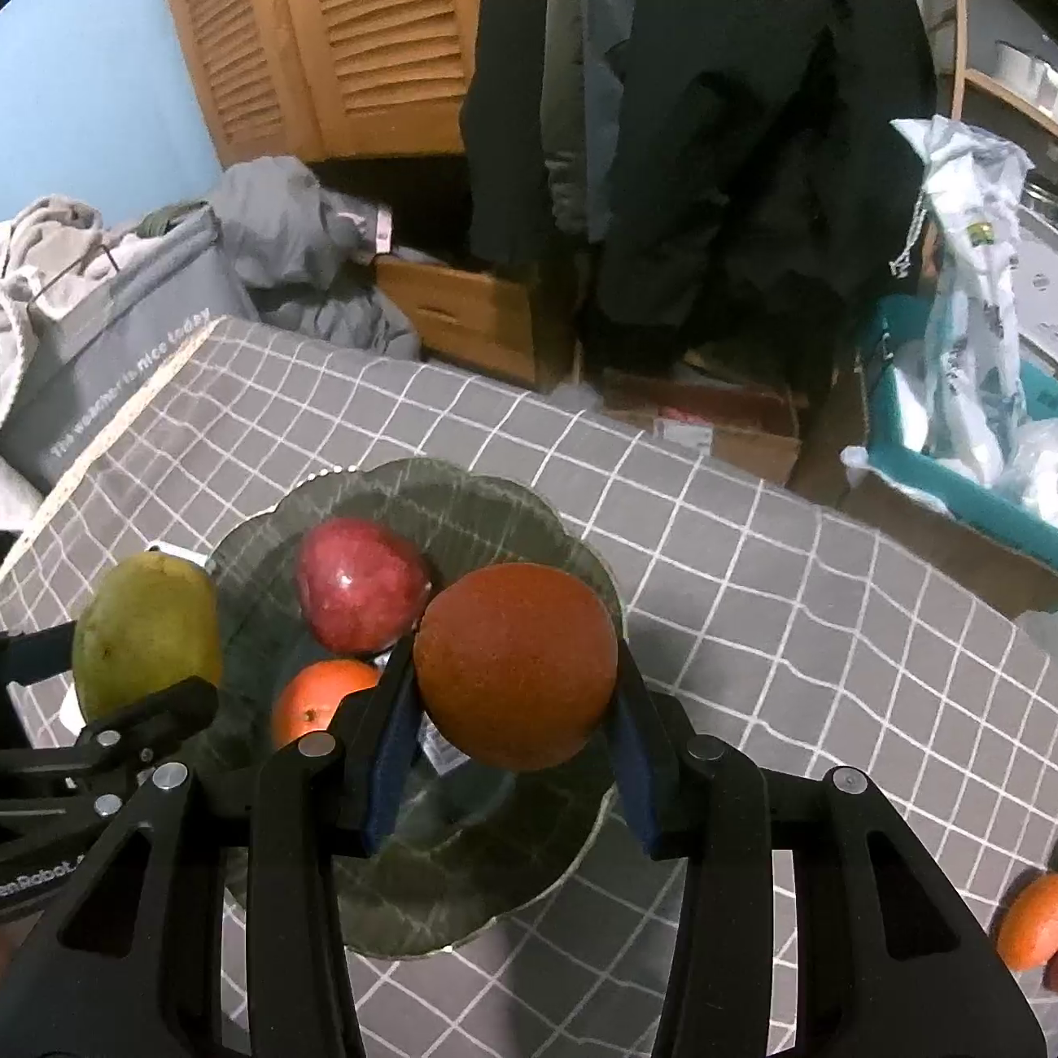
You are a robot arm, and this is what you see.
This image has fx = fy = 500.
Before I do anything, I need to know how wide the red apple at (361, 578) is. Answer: 6.4cm
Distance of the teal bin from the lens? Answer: 37.9cm
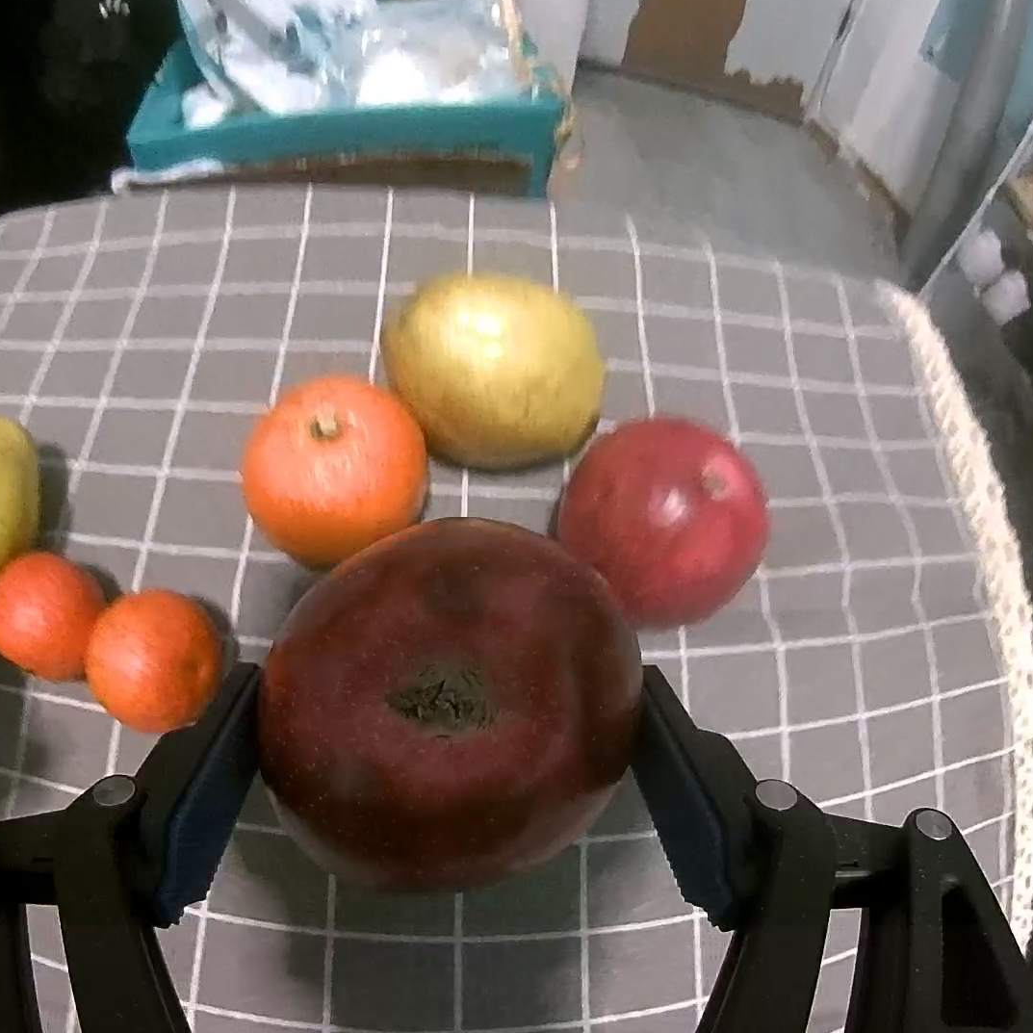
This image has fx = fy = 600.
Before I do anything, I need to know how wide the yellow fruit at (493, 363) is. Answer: 7.5cm
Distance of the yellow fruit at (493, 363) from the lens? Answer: 17.9cm
